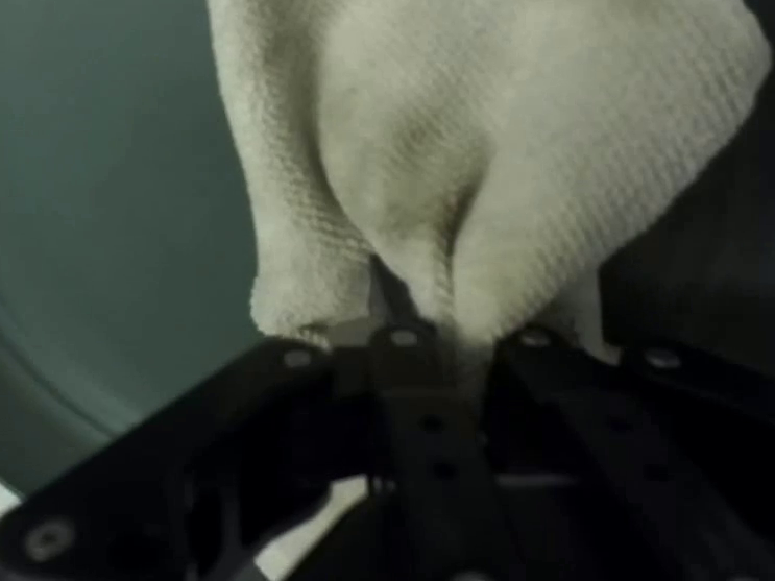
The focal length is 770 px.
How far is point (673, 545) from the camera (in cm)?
7.5
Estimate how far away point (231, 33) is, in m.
0.16
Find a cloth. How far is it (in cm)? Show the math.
Location: (495, 55)
Edges: (220, 90), (756, 90)
Size in pixels = 756 - 220 = 536 px
Actual size ≈ 9.8 cm
Depth = focal length * actual size / size in pixels = 770 * 9.8 / 536 = 14.1 cm
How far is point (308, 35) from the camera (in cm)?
15.9
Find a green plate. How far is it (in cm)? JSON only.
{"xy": [13, 162], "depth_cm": 22.5}
